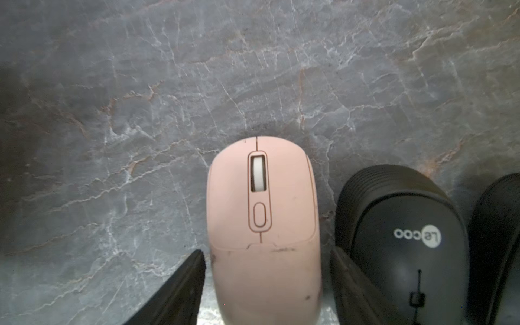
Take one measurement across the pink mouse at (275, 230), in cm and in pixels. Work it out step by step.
Actual size ≈ 5.4 cm
Opposite edges: (208, 234), (319, 228)
Size in the image = √((319 − 208)² + (234 − 228)²) = 111 px
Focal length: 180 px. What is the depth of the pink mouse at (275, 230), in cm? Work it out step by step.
Depth = focal length × actual size / size in the image = 180 × 5.4 / 111 = 8.8 cm
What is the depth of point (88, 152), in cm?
13.0
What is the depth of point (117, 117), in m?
0.132
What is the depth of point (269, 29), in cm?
13.5
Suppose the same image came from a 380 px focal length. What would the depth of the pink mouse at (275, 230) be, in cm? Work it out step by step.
Depth = focal length × actual size / size in the image = 380 × 5.4 / 111 = 18.5 cm
